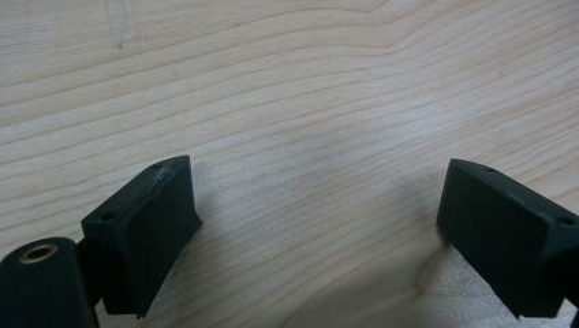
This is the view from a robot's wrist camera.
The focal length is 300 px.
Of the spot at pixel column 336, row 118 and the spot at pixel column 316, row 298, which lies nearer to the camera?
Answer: The spot at pixel column 316, row 298.
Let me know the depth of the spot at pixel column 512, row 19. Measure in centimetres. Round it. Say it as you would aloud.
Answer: Fifteen centimetres.
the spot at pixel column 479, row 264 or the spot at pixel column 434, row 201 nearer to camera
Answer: The spot at pixel column 479, row 264.
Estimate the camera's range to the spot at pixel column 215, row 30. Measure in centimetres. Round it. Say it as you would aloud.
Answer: Fourteen centimetres.
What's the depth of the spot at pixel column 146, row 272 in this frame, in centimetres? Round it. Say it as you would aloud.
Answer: Seven centimetres.
